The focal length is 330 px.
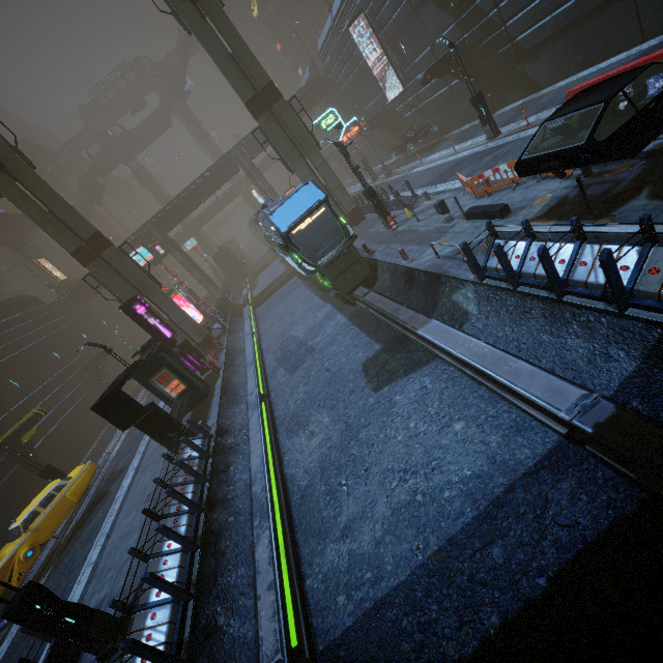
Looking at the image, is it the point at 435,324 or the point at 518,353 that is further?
the point at 435,324

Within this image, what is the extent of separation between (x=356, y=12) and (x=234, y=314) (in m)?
27.2

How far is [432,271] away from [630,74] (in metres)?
6.20

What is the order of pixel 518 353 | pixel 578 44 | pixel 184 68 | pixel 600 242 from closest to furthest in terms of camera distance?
pixel 600 242 < pixel 518 353 < pixel 578 44 < pixel 184 68

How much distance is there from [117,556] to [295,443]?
676 centimetres

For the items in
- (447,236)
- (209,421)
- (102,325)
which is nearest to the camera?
(447,236)

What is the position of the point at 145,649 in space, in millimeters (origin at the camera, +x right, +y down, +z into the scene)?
(-3223, 5504, 5746)

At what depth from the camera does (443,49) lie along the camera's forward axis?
74.5ft

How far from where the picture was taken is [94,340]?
37719 mm

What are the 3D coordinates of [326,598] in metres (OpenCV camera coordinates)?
(-0.09, 5.25, 6.52)

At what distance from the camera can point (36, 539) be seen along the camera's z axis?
13.6 m

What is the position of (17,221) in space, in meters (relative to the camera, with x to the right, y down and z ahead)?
(-41.32, -14.50, 43.56)

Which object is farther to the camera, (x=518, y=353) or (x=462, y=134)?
(x=462, y=134)

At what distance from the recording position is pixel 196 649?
6.41 metres

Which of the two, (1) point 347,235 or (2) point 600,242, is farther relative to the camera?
(1) point 347,235

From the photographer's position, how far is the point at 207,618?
695cm

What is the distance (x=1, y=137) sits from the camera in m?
18.0

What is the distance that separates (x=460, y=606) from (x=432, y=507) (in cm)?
162

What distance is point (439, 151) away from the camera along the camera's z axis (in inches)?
984

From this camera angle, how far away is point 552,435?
239 inches

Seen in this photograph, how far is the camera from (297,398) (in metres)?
13.2

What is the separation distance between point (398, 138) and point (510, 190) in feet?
83.8

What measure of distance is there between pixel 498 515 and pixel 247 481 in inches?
307
